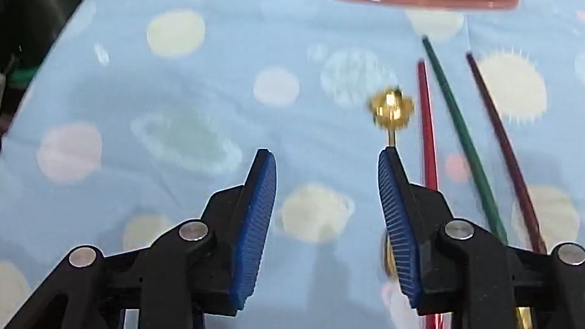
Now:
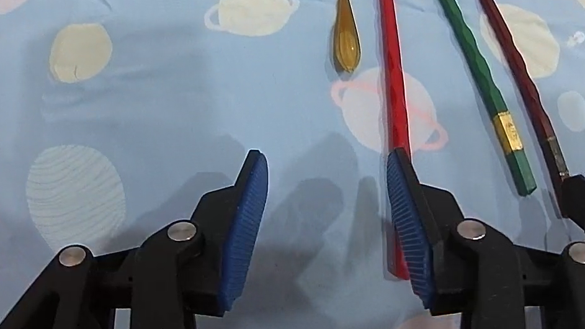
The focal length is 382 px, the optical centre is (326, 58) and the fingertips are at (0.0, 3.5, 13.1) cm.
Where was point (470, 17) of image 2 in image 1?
[504, 207]
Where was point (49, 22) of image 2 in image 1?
[116, 204]
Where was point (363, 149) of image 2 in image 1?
out of view
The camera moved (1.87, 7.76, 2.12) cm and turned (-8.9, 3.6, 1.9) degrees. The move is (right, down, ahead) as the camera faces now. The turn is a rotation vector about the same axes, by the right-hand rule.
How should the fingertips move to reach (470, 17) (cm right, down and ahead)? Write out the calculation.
Same point in image 1: (504, 207)
Lens distortion: too large to triangulate
Depth by eye: about 20.0 cm
Right of the camera: about 8.0 cm
Down from the camera: about -2.2 cm
Offset = (right, down, depth) - fingertips = (8.0, -2.2, 20.0) - (0.0, 3.5, 13.1) = (8.0, -5.7, 6.9) cm
Between the fingers? no
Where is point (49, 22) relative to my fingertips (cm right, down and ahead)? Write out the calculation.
Same point in image 1: (116, 204)
Lens distortion: too large to triangulate
Depth by eye: about 16.3 cm
Right of the camera: about -14.6 cm
Down from the camera: about -1.9 cm
Offset = (right, down, depth) - fingertips = (-14.6, -1.9, 16.3) - (0.0, 3.5, 13.1) = (-14.6, -5.4, 3.2) cm
Between the fingers? no
